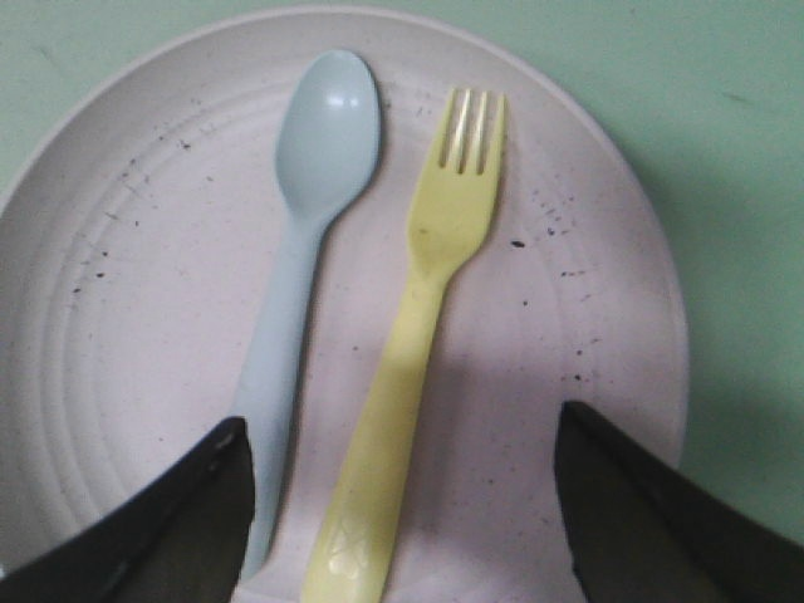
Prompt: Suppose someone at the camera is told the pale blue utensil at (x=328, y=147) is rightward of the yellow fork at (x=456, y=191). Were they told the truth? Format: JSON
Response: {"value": "no"}

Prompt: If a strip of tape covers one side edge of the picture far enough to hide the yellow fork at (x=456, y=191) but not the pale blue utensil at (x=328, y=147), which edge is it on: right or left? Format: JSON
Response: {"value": "right"}

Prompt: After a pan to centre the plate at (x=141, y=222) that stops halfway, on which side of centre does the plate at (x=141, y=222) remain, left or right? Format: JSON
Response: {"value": "left"}

